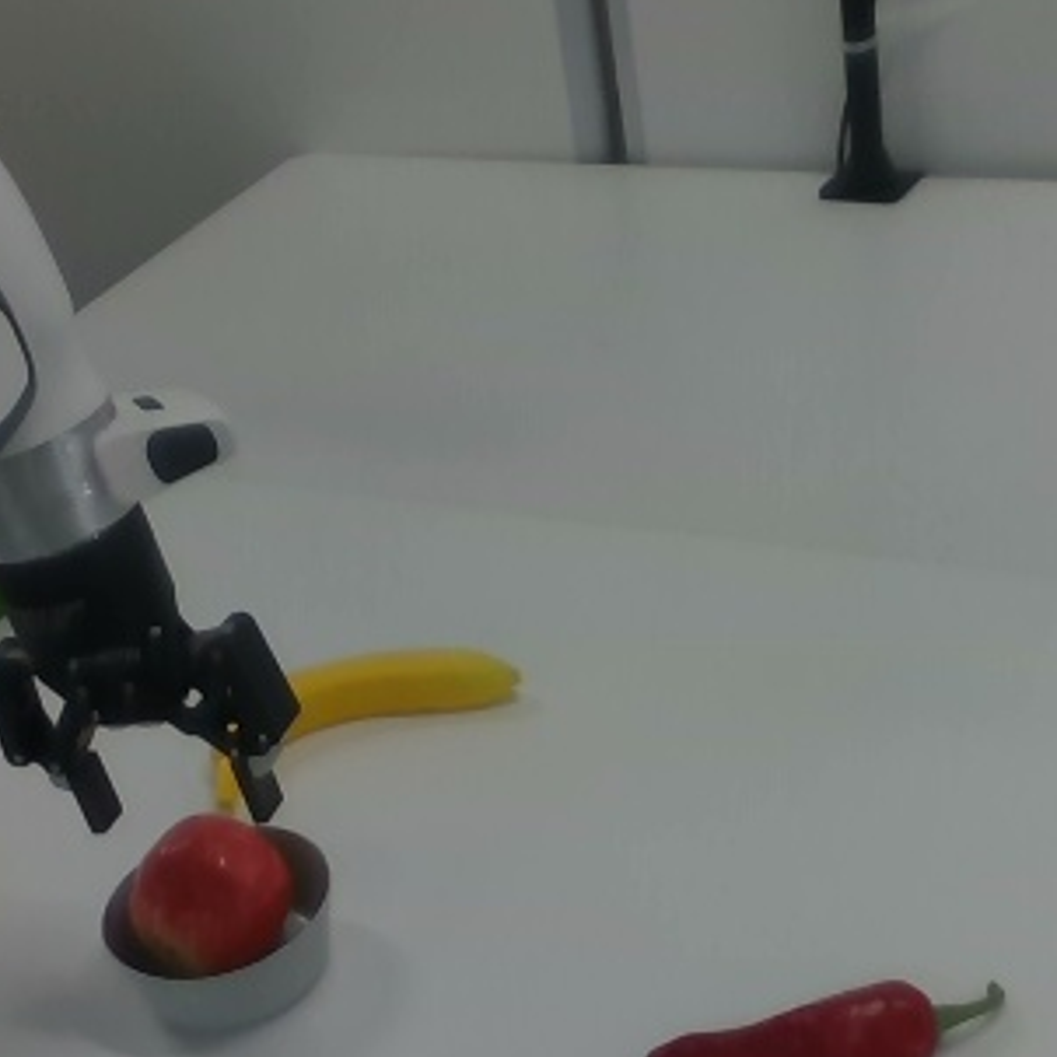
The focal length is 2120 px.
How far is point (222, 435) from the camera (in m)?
0.948
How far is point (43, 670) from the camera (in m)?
0.996
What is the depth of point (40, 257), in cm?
89.4
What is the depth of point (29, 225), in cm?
89.3
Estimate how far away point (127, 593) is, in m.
0.948
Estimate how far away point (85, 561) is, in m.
0.932
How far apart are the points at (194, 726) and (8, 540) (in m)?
0.125
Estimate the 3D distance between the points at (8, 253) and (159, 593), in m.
0.170
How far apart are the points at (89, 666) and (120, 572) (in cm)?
6.4
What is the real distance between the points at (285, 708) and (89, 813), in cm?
12.6
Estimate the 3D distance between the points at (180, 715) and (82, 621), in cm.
6.7
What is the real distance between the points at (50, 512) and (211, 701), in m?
0.128
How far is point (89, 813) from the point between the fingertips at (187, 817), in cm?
4.9
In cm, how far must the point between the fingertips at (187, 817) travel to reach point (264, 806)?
5.1
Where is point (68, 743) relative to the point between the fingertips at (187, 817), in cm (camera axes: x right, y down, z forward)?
-5.2, -3.7, -2.7
